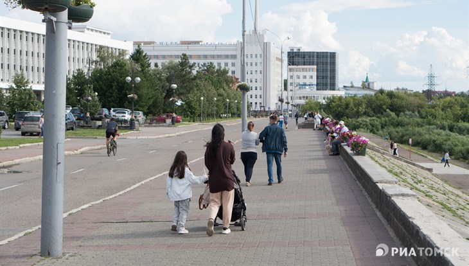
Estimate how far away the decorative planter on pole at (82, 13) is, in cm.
861.7
